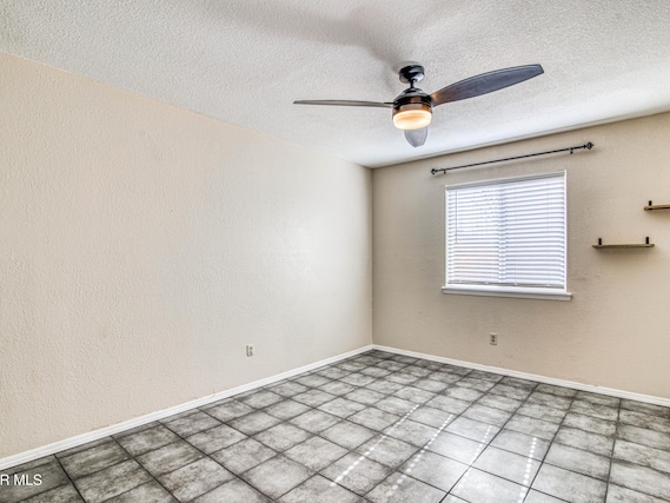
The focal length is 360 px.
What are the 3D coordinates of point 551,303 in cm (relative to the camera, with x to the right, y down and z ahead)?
(216, 52, 360)

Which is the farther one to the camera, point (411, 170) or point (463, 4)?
point (411, 170)

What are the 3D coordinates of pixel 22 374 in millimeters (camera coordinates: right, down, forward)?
(-1927, 756, 2246)

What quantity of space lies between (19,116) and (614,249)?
184 inches

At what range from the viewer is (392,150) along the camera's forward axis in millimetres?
4114

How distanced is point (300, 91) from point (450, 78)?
1060 mm

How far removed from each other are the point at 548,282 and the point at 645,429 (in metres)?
1.43

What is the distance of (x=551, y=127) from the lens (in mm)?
3437

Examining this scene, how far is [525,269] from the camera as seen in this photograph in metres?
3.81

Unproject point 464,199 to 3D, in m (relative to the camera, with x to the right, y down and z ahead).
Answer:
(1.53, -0.61, 4.27)

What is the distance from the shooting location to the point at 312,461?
2.24 m

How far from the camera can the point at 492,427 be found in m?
2.68

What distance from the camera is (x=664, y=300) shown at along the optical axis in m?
3.06

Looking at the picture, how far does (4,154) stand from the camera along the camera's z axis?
2201mm

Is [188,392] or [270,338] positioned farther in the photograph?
[270,338]

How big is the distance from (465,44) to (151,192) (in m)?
2.44

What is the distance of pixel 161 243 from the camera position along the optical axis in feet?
9.52

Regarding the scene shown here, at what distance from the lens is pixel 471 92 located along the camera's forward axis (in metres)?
2.07

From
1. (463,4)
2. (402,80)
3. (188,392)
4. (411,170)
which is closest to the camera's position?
(463,4)

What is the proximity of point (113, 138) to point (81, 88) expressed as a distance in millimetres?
350

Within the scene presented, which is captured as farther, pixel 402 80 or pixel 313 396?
pixel 313 396

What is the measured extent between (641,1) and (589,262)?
2.32m

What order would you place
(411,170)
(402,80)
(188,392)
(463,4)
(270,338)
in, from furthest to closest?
1. (411,170)
2. (270,338)
3. (188,392)
4. (402,80)
5. (463,4)
